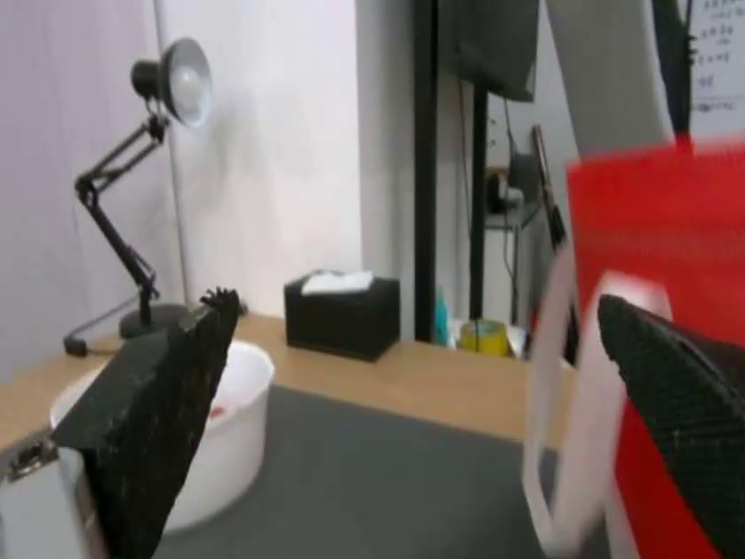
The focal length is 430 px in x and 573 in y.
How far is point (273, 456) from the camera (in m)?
0.57
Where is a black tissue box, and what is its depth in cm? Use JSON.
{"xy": [355, 325], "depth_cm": 79.8}
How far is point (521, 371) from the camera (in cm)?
75.5
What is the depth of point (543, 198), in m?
2.63
